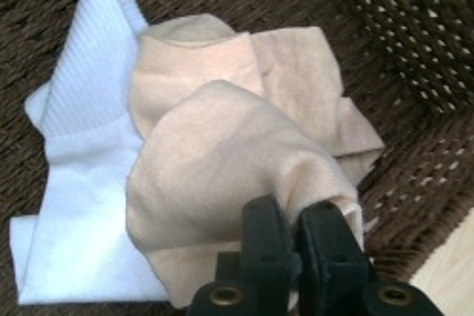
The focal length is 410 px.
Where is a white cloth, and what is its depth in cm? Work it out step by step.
Location: (80, 265)
Edge pixels: (70, 31), (90, 302)
Span in the image = sqrt((90 - 70)^2 + (302 - 31)^2) = 272 px
Real span: about 14.6 cm
Depth = focal length * real span / span in the image = 410 * 14.6 / 272 = 22.0 cm
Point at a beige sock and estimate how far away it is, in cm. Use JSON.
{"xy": [229, 153], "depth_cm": 14.3}
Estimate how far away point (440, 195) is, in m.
0.217
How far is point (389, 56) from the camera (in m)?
0.313
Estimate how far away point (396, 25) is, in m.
0.289
